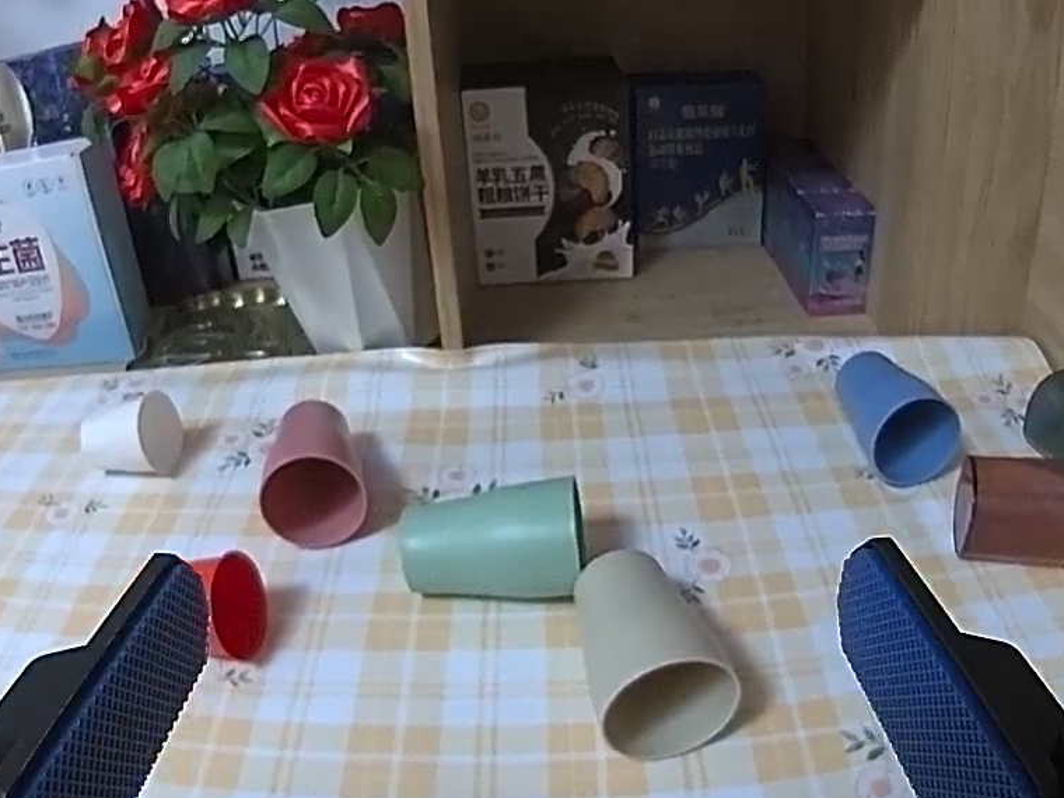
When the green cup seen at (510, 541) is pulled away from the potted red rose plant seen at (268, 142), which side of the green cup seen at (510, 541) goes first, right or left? Right.
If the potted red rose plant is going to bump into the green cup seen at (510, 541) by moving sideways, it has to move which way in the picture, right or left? Right.
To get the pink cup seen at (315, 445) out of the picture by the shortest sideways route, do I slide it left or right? Left.
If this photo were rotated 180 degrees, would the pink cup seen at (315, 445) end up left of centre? No.
